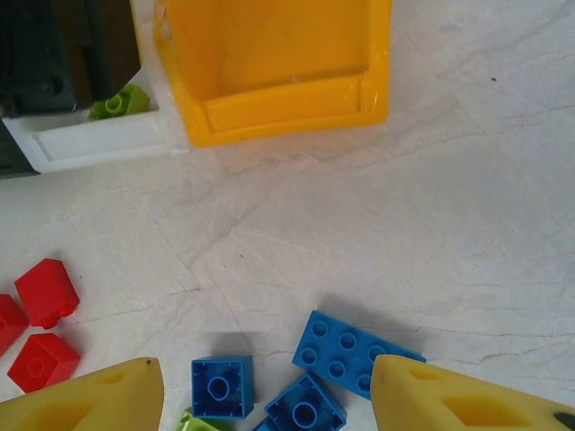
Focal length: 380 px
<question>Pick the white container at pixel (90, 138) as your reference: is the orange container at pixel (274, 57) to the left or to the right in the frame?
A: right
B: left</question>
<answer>A</answer>
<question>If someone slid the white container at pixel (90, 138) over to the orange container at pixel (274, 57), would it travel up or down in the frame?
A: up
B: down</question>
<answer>A</answer>
